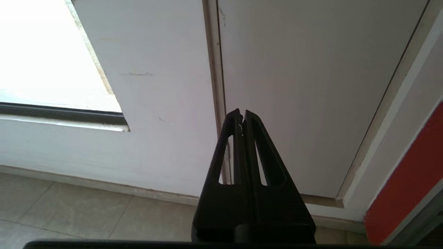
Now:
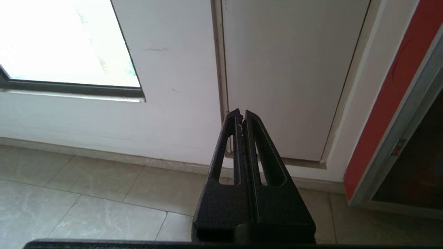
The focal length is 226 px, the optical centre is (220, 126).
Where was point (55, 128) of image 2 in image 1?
[30, 154]
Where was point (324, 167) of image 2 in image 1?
[341, 205]
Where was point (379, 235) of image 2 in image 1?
out of view
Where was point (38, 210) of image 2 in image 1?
out of view
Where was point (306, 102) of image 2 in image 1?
[323, 136]
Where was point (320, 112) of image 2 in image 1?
[339, 148]
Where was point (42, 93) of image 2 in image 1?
[10, 117]
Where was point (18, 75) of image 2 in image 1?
out of view
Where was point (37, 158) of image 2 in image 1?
[12, 185]
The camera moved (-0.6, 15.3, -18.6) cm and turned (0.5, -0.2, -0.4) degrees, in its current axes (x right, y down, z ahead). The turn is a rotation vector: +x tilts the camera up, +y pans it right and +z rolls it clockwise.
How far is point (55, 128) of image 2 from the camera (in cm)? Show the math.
Match in image 1: (30, 154)
Lens distortion: small
With the camera's turn undone = (30, 154) rotated by (-0.5, 0.2, 0.4) degrees = (31, 155)
Parallax in y = 155 − 128 = 27 px
Pixels from centre = 155 − 126 = 29 px
Depth = (focal length × move down − pixels from centre × move ahead) ÷ parallax = (226 × 15.3 − 29 × (-18.6)) ÷ 27 = (3457.8 − (-539.4)) ÷ 27 = 3997.2 ÷ 27 = 148.0 cm
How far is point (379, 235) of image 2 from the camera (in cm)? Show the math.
Match in image 1: out of view, so can't triangulate
Depth ≈ 107.1 cm
